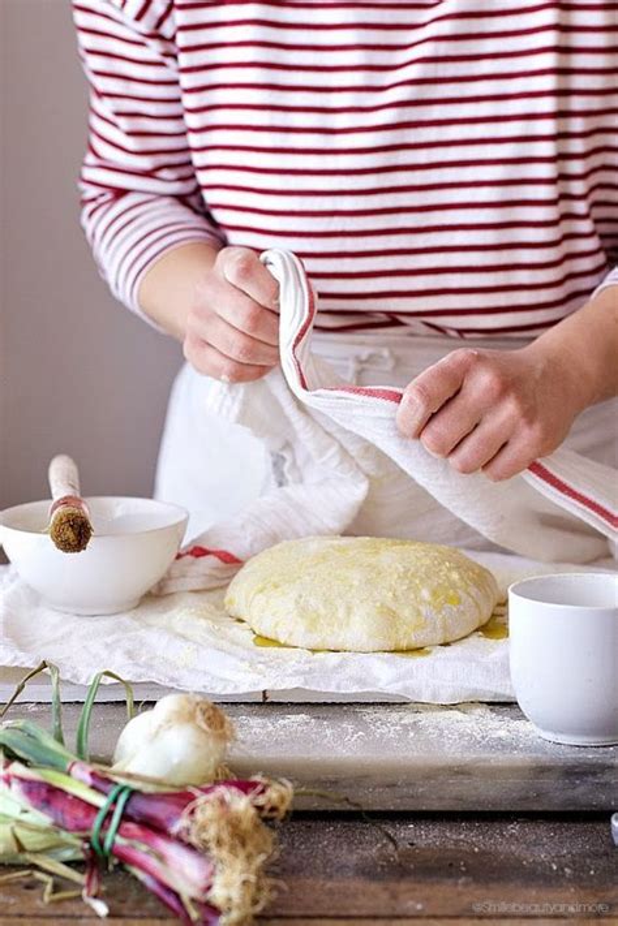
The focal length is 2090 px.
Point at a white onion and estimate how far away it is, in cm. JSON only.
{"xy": [175, 741], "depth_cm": 131.6}
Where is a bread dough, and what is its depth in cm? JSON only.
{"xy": [361, 594], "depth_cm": 161.8}
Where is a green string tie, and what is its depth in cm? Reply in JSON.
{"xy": [115, 821], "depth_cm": 127.4}
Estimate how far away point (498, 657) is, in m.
1.570
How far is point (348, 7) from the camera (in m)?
1.854
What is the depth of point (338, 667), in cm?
156.3
